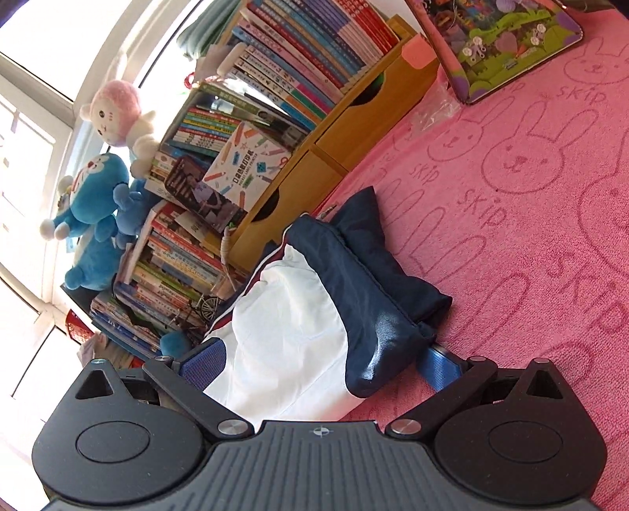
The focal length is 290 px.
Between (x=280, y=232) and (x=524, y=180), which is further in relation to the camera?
(x=280, y=232)

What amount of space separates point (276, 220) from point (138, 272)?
0.336 metres

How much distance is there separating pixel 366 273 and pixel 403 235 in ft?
0.250

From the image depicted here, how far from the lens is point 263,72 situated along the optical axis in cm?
36.5

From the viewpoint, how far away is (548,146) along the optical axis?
0.143 meters

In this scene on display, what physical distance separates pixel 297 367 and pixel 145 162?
0.487 m

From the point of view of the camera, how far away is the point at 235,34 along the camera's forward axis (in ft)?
1.100

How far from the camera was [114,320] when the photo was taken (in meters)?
0.552

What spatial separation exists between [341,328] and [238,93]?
414 mm

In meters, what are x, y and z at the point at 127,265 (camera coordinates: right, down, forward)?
(-0.412, -0.012, 0.530)

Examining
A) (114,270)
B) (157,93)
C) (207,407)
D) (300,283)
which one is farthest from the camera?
(114,270)

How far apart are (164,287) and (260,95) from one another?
42.5cm

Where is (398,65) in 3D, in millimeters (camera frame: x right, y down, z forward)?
(111, -296, 339)

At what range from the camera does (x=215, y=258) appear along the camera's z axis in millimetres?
505

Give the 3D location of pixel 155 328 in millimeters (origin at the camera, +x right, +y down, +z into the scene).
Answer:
(-375, 132, 583)

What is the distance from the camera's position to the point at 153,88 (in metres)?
0.460

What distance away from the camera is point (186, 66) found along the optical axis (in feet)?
1.456

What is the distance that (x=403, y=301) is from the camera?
0.521 ft

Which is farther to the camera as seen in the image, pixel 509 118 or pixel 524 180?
pixel 509 118

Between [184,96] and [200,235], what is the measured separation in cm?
27.1

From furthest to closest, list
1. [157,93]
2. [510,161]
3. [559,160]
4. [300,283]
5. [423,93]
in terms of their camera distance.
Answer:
[157,93]
[423,93]
[300,283]
[510,161]
[559,160]

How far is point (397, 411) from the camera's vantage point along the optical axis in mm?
147
